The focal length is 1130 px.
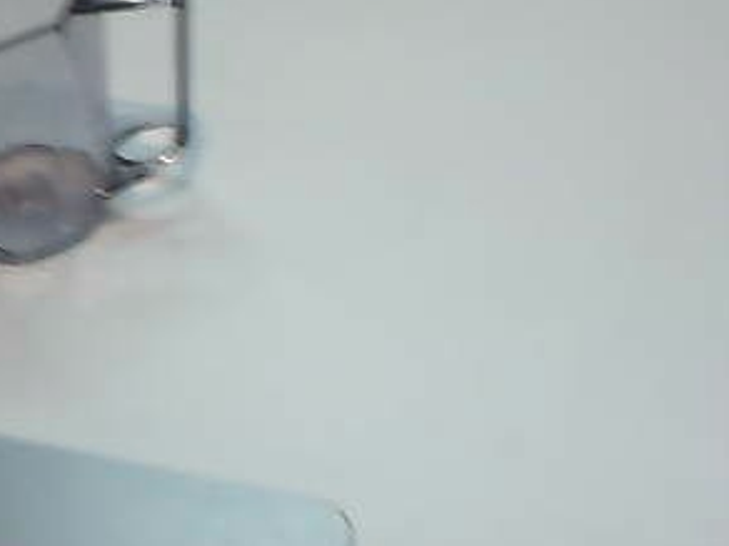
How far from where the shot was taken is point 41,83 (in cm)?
34.2

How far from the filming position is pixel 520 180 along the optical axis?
430 millimetres

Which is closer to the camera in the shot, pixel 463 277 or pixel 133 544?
pixel 133 544

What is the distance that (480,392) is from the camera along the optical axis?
0.370 metres

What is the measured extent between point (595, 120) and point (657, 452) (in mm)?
146

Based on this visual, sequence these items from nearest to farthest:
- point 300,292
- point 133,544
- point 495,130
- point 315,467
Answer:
point 133,544
point 315,467
point 300,292
point 495,130

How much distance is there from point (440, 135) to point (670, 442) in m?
0.149

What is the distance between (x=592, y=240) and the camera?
41.2 centimetres

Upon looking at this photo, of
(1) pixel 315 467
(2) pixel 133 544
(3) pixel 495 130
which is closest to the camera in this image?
(2) pixel 133 544

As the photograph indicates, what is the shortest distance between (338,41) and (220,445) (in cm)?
20.0

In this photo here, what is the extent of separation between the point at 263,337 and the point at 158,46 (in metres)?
0.162

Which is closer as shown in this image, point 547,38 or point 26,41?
point 26,41

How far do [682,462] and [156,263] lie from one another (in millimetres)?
186

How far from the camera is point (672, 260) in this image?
1.334 feet

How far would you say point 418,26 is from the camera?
1.598 ft

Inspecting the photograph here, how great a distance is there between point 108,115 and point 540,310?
163 mm

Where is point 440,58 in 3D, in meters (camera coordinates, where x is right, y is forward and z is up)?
(0.032, 0.474, 0.090)

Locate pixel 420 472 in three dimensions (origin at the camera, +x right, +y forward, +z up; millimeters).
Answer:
(17, 352, -60)

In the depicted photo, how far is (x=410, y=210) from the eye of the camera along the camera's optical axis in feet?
1.376

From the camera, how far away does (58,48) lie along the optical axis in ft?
1.100

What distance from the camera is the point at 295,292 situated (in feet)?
1.295

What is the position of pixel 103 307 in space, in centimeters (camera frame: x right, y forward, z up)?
(-9.0, 38.9, -1.2)

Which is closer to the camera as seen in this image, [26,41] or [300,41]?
[26,41]
